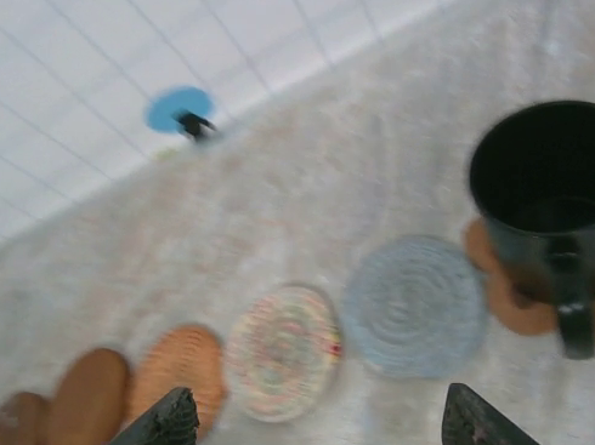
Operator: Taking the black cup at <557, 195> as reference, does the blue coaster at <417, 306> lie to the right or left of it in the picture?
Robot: left
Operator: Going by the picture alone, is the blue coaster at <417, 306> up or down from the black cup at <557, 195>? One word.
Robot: down
